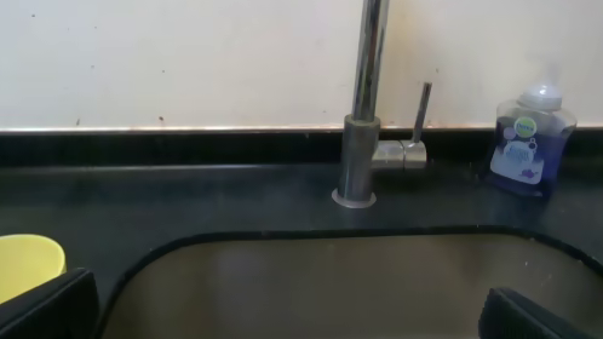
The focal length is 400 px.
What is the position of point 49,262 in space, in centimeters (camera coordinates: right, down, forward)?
(-15.4, 5.7, 23.6)

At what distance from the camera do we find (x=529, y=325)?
0.08 metres

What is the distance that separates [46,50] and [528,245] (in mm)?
526

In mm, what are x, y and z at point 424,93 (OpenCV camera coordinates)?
(121, -75, 394)

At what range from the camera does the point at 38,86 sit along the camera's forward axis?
1.413 ft

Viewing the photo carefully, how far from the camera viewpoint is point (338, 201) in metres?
0.40

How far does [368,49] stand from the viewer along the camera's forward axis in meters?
0.36

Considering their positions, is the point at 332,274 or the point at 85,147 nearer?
the point at 332,274

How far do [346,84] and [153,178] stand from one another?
0.807 feet

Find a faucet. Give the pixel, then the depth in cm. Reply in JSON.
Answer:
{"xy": [369, 73], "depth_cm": 36.7}

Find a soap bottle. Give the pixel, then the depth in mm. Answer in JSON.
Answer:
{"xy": [530, 138], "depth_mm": 420}

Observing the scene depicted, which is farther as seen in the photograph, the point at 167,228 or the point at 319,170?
the point at 319,170

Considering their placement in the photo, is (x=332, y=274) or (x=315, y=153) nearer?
(x=332, y=274)

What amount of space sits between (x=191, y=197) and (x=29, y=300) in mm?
329

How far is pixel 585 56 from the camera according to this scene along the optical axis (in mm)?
480

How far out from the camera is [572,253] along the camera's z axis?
350mm

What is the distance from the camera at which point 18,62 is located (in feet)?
1.37

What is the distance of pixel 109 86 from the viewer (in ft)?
1.44

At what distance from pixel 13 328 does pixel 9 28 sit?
458 millimetres
